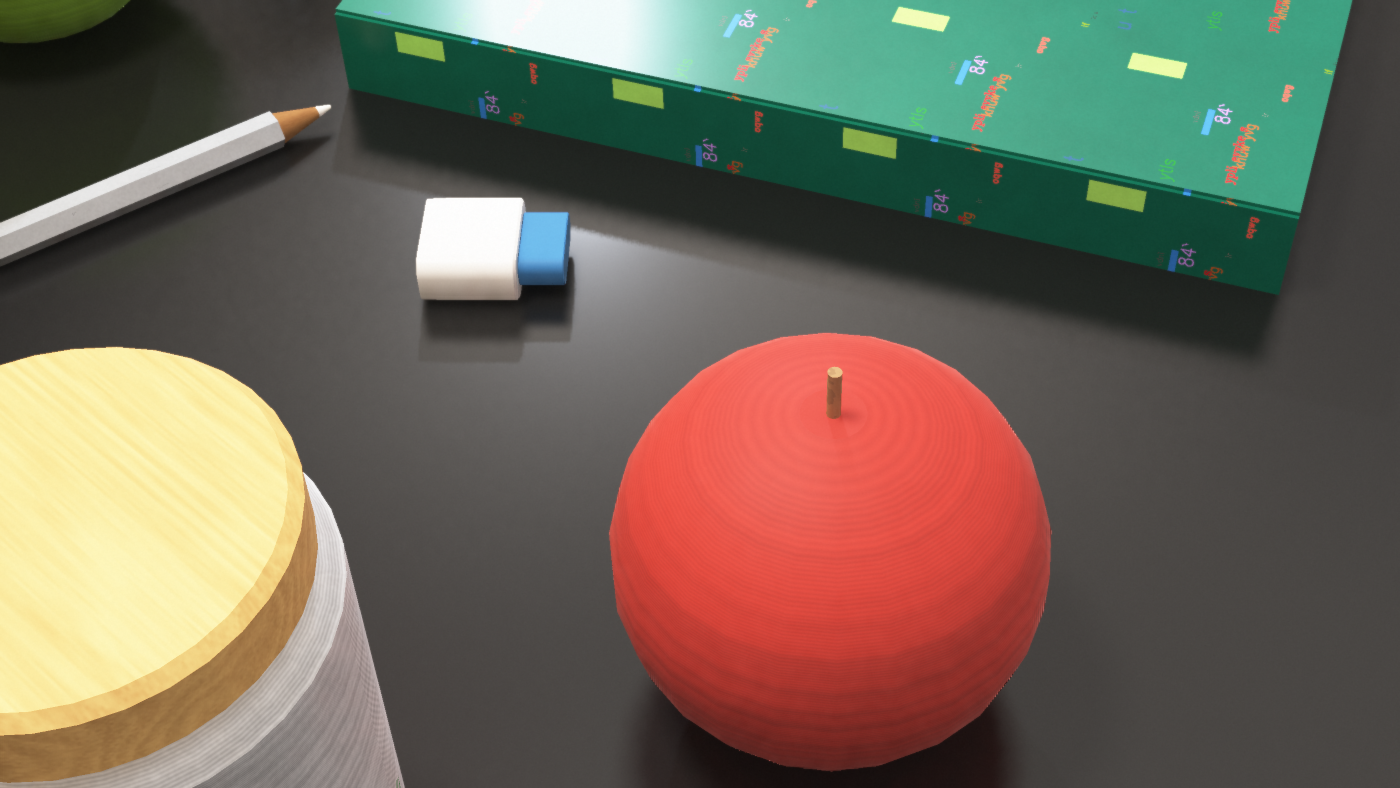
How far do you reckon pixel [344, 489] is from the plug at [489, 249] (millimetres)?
67
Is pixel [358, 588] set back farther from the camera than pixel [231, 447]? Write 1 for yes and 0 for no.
1
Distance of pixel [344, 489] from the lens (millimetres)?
426
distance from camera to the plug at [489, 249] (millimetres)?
457
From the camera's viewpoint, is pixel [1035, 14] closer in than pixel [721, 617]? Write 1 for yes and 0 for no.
0
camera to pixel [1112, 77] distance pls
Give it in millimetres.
475
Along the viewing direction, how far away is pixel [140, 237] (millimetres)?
482
